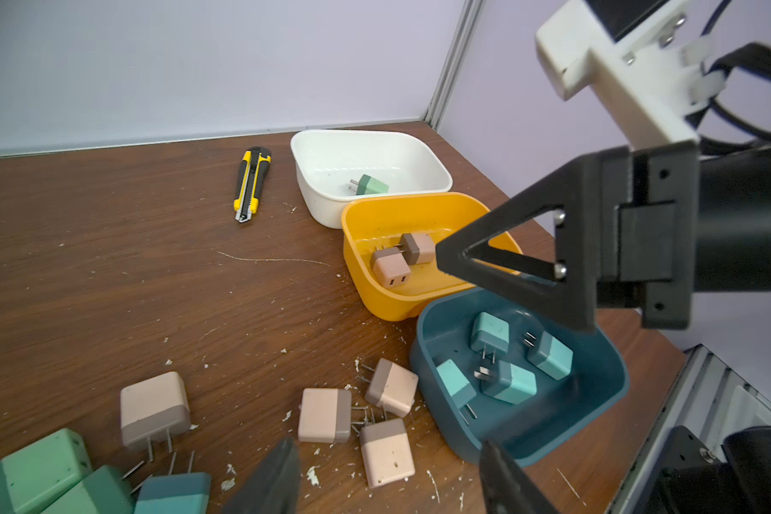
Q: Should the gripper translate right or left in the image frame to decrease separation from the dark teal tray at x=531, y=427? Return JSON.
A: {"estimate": "right"}
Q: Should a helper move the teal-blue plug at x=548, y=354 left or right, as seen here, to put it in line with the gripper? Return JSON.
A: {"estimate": "left"}
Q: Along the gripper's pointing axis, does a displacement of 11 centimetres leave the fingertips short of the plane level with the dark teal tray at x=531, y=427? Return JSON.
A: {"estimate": true}
